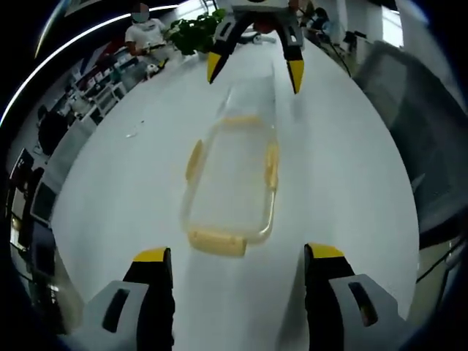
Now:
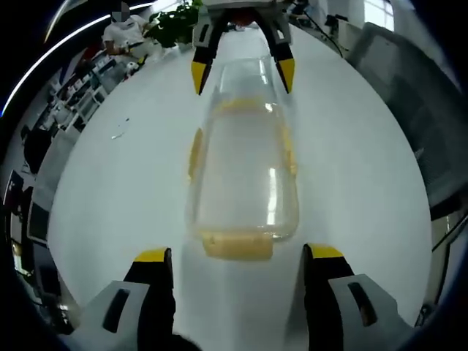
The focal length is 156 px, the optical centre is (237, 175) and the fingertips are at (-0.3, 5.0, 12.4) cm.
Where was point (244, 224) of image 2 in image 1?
[224, 224]
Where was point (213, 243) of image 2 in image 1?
[196, 236]
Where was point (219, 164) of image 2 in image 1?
[215, 173]
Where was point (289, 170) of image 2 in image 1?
[269, 183]
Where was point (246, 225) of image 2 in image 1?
[227, 226]
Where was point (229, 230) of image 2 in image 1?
[211, 228]
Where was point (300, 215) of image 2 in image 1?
[275, 222]
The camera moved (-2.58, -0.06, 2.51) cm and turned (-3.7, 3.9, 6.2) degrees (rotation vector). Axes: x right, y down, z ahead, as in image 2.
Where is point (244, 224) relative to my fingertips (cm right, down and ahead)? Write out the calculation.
In image 1: (224, 224)
Lens distortion: small
With the camera's turn undone = (224, 224) rotated by (3.7, -3.9, -6.2) degrees = (218, 215)
Disparity in x = 218 - 244 = -26 px
Pixels from centre = 218 - 237 = -19 px
Depth = (focal length * move right - pixels from centre * move ahead) / disparity = (156 * (-2.58) - (-19) * 2.51) / (-26) = (-402.48 - (-47.69)) / (-26) = -354.79 / (-26) = 13.6 cm
Right of the camera = (x - centre x) * depth / focal length = (244 - 237) * 13.6 / 156 = 0.6 cm
Down from the camera = (y - centre y) * depth / focal length = (224 - 175) * 13.6 / 156 = 4.3 cm
Offset = (right, down, depth) - fingertips = (0.6, 4.3, 13.6) - (-0.3, 5.0, 12.4) = (0.9, -0.7, 1.2) cm
If I closed now, would that point be between the fingertips? maybe
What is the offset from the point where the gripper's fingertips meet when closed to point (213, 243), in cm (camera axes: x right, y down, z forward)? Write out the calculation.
In image 1: (196, 236)
Lens distortion: too large to triangulate
Depth by eye ≈ 13.2 cm
Right of the camera ≈ -2.2 cm
Down from the camera ≈ 6.2 cm
Offset = (right, down, depth) - fingertips = (-2.2, 6.2, 13.2) - (-0.3, 5.0, 12.4) = (-1.9, 1.2, 0.8) cm
If I closed now, would that point be between the fingertips? maybe
